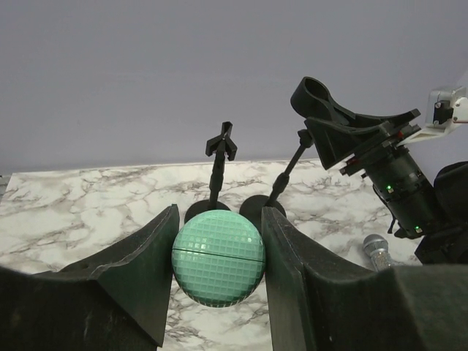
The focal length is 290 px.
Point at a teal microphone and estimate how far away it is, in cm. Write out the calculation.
Position in the image: (218, 248)
Endpoints: (218, 210), (218, 306)
Apparent size = 306 - 210 = 96 px
Actual size ≈ 3.6 cm
Depth = focal length * actual size / apparent size = 290 * 3.6 / 96 = 10.9 cm
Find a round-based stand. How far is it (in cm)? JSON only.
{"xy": [251, 208], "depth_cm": 65.8}
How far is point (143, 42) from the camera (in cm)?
52.9
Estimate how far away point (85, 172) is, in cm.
67.5
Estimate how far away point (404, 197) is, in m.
0.354
